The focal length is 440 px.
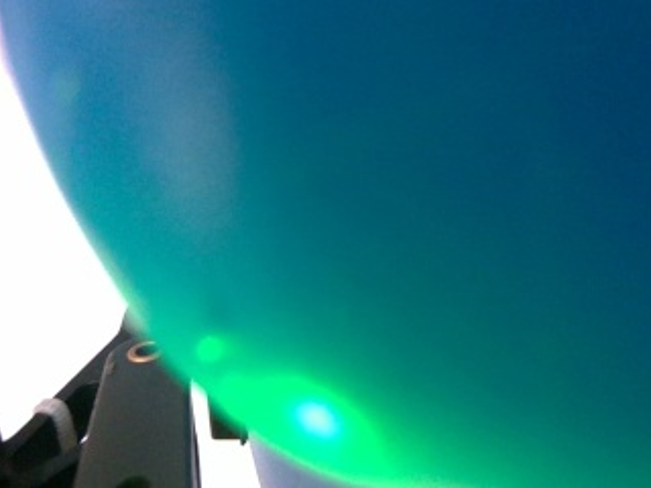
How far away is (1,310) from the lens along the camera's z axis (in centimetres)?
18.6

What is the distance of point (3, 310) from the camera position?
18.6 cm

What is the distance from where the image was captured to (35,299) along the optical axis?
0.625ft

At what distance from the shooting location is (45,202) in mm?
230
